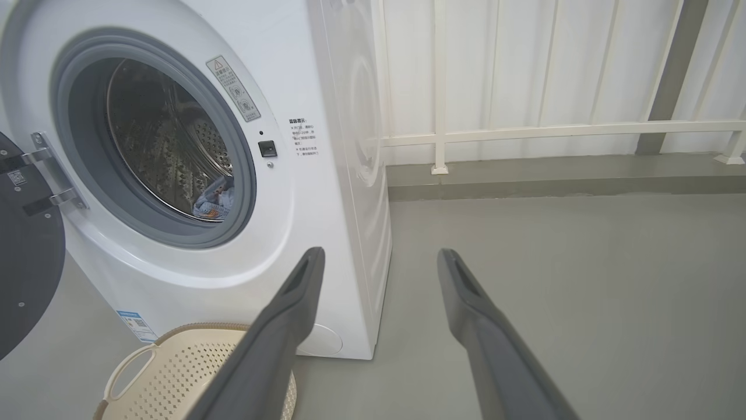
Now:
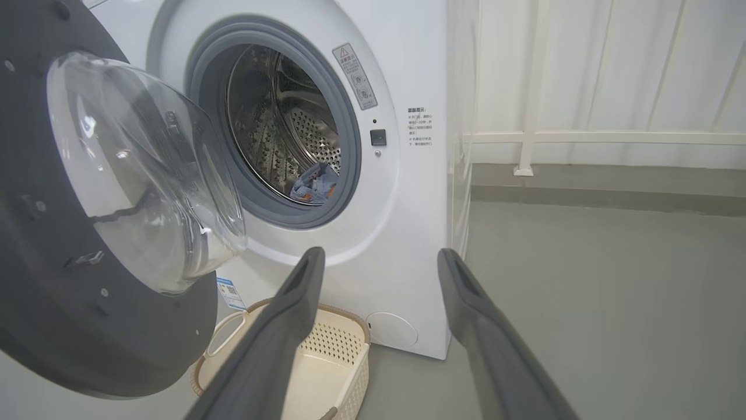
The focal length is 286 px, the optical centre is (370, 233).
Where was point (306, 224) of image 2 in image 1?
[211, 242]
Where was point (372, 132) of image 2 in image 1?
[260, 143]
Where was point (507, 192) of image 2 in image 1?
[427, 190]
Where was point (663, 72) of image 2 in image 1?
[546, 74]
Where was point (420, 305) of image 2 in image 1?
[338, 310]
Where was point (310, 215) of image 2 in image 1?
[214, 232]
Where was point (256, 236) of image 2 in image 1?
[158, 262]
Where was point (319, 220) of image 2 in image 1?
[224, 236]
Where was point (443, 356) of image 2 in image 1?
[370, 356]
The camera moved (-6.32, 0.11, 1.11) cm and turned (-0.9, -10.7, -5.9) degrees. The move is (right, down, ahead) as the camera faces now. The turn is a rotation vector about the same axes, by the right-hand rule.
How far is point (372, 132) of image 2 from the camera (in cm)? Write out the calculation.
In image 1: (260, 143)
Lens distortion: small
Corrected for the turn = (260, 143) rotated by (0.9, 10.7, 5.9) degrees = (327, 135)
Shift in x = 327 − 372 = -45 px
Pixels from centre = 327 − 370 = -43 px
Depth = (focal length × move right − pixels from centre × move ahead) / shift = (286 × (-6.32) − (-43) × 1.11) / (-45) = (-1807.52 − (-47.73)) / (-45) = -1759.79 / (-45) = 39.1 cm
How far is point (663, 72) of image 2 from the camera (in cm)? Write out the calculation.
In image 1: (546, 74)
Lens distortion: too large to triangulate
Estimated depth ≈ 87.9 cm
